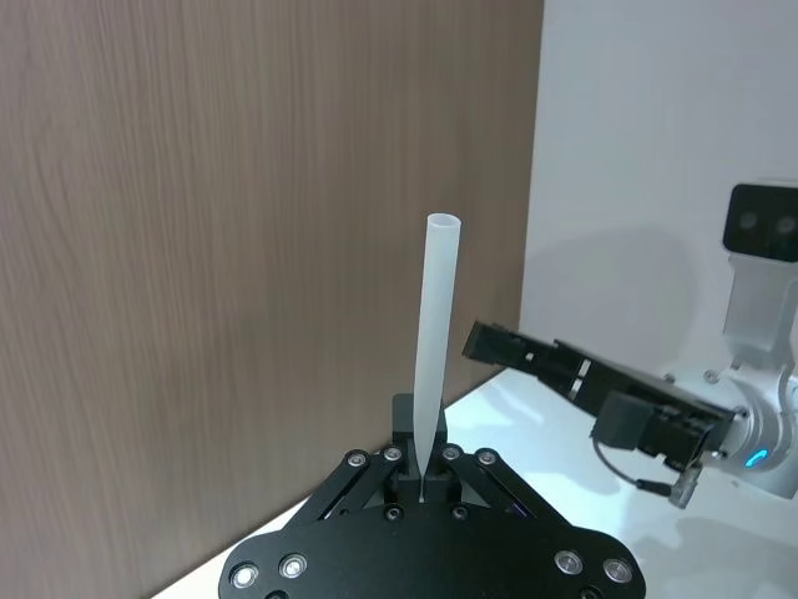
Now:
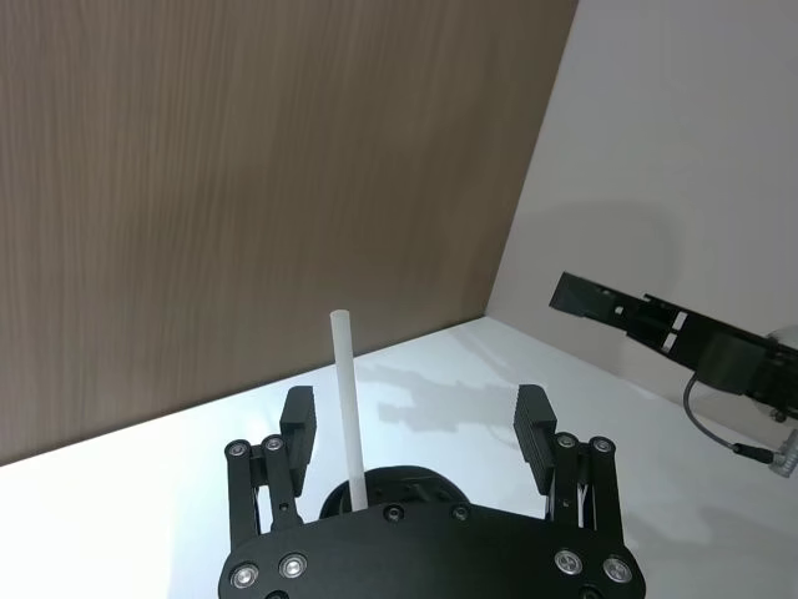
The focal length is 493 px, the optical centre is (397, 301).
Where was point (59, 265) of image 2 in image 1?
[92, 459]
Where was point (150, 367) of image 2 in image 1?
[193, 517]
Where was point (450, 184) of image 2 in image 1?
hidden
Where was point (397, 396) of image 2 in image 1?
hidden
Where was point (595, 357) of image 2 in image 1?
hidden
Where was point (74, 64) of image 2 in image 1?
[73, 292]
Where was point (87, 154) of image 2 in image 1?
[99, 359]
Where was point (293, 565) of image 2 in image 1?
on the gripper
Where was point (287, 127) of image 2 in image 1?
[275, 270]
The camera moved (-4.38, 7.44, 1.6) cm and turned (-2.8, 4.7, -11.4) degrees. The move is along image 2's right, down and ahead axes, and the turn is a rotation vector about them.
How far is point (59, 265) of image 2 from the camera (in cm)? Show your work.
In image 1: (92, 459)
Lens distortion: small
Corrected for the turn = (92, 459) rotated by (2.8, -4.7, 11.4) degrees = (13, 371)
Disparity in y = 371 - 265 = 106 px
Pixels from centre = 371 - 301 = 70 px
Depth = (focal length * move down - pixels from centre * move ahead) / disparity = (493 * 7.44 - 70 * 1.6) / 106 = (3667.92 - 112) / 106 = 3555.92 / 106 = 33.5 cm
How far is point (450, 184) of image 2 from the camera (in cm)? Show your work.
In image 1: hidden, so can't triangulate
Depth by eye: about 64.9 cm
